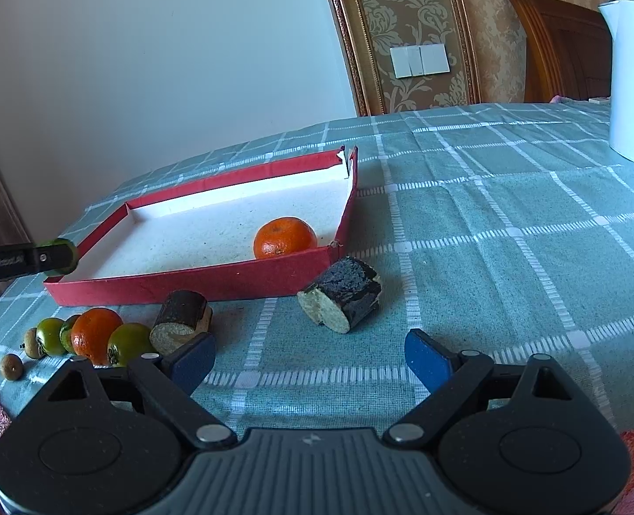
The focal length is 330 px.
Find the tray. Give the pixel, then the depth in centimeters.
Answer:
(208, 279), 21.5 centimeters

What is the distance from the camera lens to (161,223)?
38.8cm

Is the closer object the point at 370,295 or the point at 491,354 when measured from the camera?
the point at 491,354

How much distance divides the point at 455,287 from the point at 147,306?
23.4 centimetres

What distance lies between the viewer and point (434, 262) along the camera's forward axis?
0.692 feet

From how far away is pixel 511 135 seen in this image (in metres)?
0.39

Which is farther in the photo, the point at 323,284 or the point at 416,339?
the point at 323,284

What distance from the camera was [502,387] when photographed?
81mm

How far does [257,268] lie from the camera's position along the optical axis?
0.668 ft

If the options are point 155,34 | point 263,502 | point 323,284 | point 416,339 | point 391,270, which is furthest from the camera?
point 155,34

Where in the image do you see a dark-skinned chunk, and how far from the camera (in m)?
[342,293], 0.166 m

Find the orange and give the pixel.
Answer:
(285, 237)

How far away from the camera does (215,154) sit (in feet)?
2.21

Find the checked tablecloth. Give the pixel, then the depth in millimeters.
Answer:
(511, 228), 221 millimeters

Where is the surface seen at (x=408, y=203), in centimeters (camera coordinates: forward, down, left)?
(28.9, -4.9, -8.3)

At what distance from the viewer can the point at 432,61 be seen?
772 millimetres

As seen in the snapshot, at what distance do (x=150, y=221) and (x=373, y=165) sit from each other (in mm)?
302

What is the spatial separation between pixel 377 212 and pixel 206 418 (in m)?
0.25

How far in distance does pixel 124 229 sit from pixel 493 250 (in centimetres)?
43.7

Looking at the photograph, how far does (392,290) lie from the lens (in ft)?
0.65

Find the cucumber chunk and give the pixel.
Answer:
(72,264)

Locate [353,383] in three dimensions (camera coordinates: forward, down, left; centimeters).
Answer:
(15.0, 6.1, -1.8)
